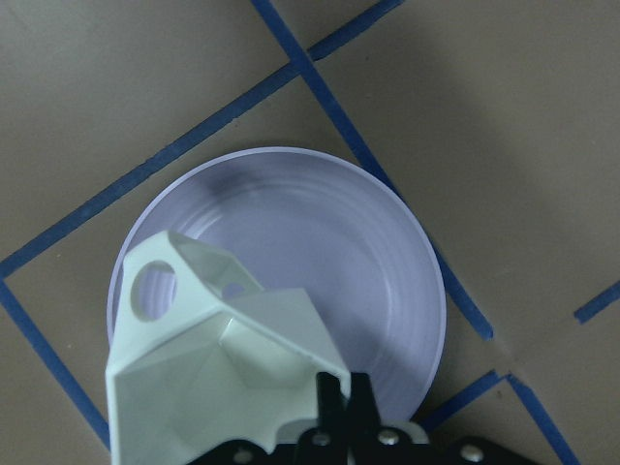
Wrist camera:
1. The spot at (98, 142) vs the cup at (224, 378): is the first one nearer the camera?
no
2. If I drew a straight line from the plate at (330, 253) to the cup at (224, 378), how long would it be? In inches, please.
approximately 4.5 inches
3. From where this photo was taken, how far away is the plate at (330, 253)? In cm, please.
approximately 28.6 centimetres
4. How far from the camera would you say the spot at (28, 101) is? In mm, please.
approximately 278 millimetres
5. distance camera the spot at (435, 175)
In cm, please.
approximately 29.1 centimetres
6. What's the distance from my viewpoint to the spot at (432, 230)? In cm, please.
approximately 29.2 centimetres
